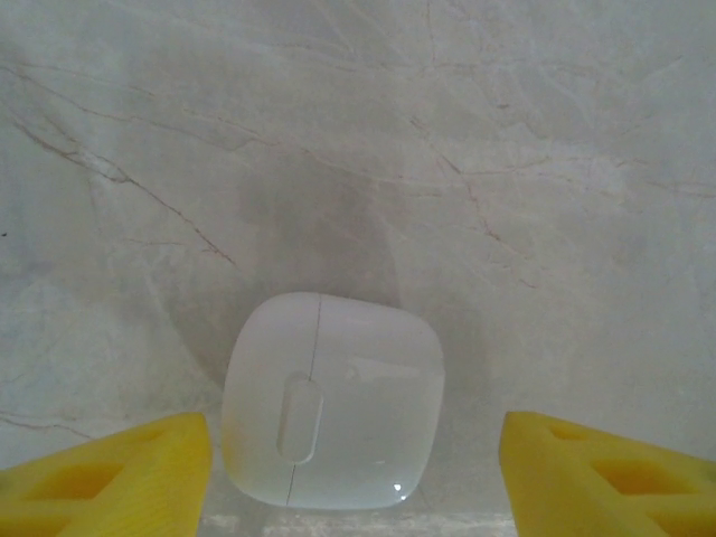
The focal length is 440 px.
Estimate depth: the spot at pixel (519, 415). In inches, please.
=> 3.4 in
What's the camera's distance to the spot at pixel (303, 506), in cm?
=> 9.0 cm
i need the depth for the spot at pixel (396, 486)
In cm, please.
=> 9.1 cm
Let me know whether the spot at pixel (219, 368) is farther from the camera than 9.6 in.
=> Nope
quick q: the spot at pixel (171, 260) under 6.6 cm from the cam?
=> Nope
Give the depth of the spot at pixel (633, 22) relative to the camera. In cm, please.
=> 9.9 cm
